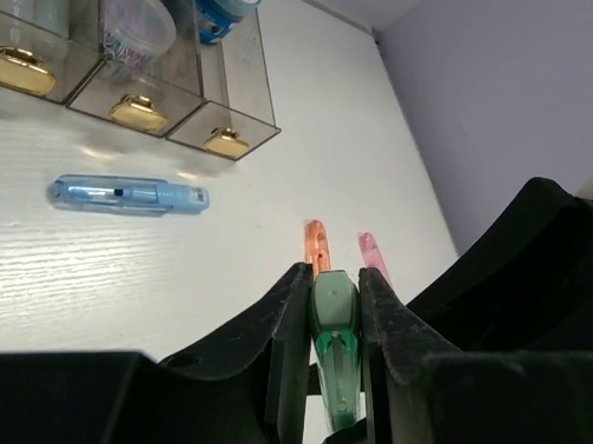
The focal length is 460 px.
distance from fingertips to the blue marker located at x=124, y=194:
25 centimeters
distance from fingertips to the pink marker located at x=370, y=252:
42 centimeters
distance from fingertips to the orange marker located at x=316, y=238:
35 centimeters
